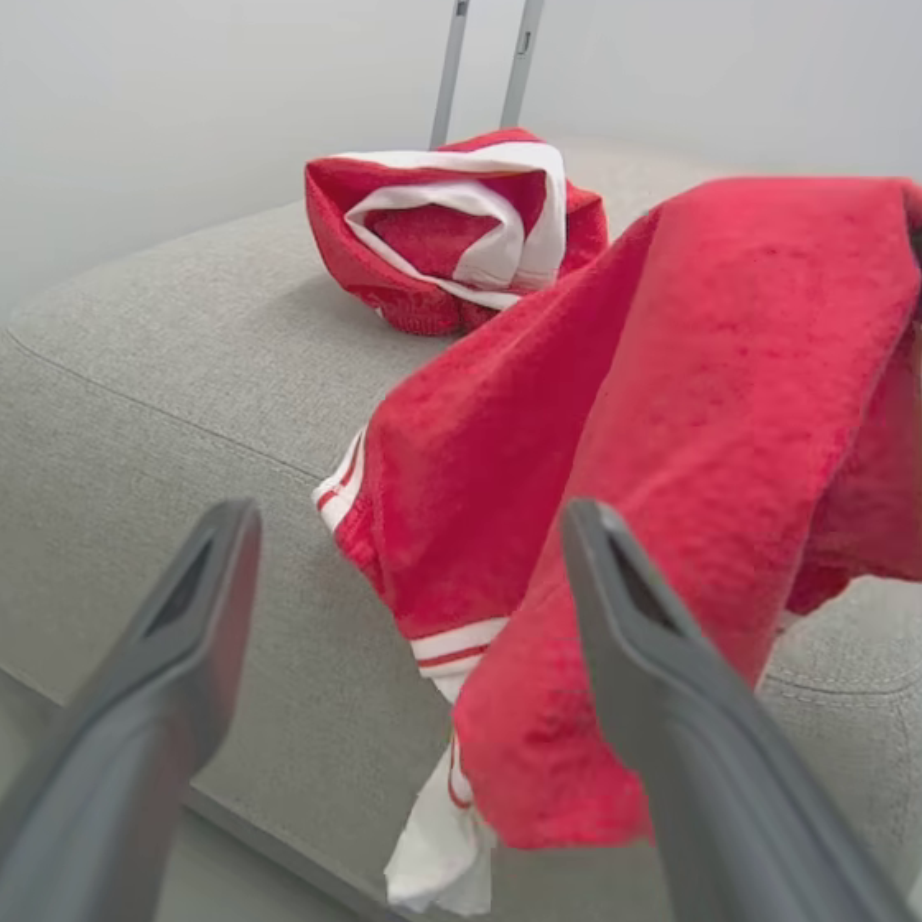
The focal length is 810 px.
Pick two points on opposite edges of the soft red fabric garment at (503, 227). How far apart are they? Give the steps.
Physical size: about 15.3 cm
Edges: (321, 255), (603, 213)
Size in pixels = sqrt((603 - 321)^2 + (255 - 213)^2) = 285 px
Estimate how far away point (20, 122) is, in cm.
69.7
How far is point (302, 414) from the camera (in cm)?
38.8
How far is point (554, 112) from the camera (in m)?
1.41
